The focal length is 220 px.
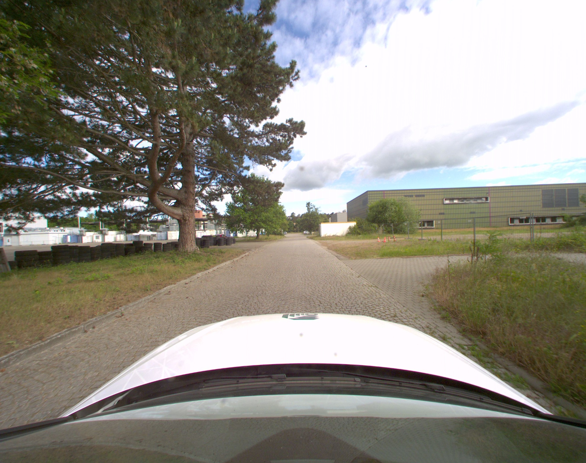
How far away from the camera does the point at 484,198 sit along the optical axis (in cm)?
5387

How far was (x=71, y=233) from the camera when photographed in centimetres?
7880

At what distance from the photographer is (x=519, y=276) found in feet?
15.2

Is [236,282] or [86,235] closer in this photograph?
[236,282]

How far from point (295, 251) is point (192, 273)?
9.02 m

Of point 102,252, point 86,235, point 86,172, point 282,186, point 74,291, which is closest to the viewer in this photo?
point 74,291

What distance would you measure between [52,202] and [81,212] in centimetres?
110

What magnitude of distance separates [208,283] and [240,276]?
3.80 feet

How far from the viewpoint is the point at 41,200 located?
913 centimetres

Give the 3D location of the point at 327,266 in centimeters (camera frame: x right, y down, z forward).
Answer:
(123, 150, 905)

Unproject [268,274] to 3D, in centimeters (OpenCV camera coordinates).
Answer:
(-105, 156, 789)

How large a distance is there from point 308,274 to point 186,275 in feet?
14.2

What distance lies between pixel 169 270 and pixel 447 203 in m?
60.2

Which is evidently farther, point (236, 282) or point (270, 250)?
point (270, 250)

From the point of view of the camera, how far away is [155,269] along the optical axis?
7.59 metres

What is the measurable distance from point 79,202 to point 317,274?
14049 mm

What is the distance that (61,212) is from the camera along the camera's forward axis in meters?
10.6

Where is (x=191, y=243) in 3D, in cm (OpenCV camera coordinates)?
(-645, 83, 1338)

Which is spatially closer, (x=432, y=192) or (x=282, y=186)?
(x=282, y=186)

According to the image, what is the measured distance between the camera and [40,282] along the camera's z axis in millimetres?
6123

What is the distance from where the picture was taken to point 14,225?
8228mm

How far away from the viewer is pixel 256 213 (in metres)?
39.4

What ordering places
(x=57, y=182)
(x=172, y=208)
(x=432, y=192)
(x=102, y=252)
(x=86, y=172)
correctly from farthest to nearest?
(x=432, y=192) → (x=102, y=252) → (x=172, y=208) → (x=86, y=172) → (x=57, y=182)
